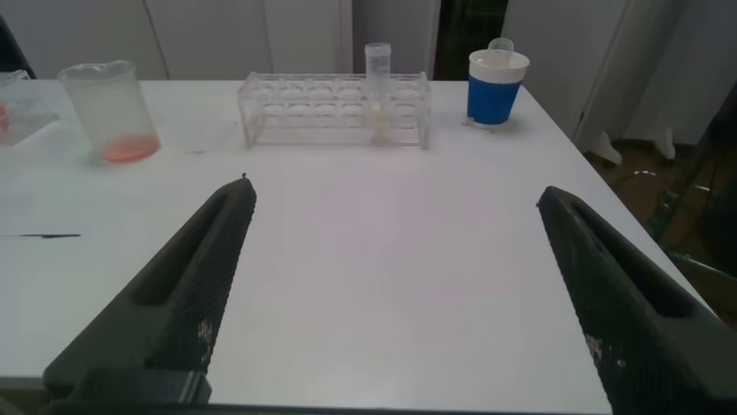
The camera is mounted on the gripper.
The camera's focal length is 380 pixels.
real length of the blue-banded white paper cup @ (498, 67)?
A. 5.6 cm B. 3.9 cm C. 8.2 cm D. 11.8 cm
D
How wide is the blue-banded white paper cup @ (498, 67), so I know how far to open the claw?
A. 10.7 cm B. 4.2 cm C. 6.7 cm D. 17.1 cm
C
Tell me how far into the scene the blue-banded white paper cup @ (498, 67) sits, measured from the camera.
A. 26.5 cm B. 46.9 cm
B
